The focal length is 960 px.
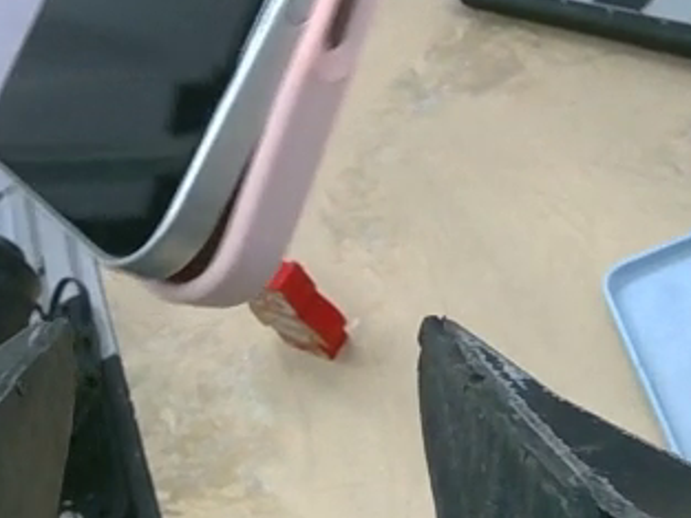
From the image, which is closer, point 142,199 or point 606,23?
point 142,199

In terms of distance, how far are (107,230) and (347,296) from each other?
0.42m

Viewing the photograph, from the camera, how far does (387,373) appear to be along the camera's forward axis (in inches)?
20.00

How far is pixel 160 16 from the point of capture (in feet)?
0.47

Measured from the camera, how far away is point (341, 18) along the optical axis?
130 mm

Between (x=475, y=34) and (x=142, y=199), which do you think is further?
(x=475, y=34)

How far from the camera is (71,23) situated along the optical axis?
0.524 feet

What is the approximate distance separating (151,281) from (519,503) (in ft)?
0.21

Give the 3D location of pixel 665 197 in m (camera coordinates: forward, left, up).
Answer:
(0.500, -0.159, 0.032)

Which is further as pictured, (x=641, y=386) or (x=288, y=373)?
(x=288, y=373)

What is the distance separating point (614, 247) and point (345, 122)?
233mm

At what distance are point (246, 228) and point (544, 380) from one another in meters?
0.35

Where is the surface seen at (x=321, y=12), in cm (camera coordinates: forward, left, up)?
(12.6, 0.3, 3.3)

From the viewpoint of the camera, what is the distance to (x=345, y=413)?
503 millimetres

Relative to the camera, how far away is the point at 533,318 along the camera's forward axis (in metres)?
0.49

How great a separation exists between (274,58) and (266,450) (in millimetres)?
406

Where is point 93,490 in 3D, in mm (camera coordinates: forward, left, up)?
(536, 143, -131)

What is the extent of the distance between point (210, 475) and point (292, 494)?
0.06 meters

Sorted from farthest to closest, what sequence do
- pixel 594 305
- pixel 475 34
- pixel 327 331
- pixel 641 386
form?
pixel 475 34
pixel 327 331
pixel 594 305
pixel 641 386

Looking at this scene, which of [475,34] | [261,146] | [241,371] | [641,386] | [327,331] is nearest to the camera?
[261,146]

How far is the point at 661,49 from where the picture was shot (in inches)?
22.11

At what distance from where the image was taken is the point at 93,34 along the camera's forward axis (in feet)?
0.50

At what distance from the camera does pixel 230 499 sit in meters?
0.50
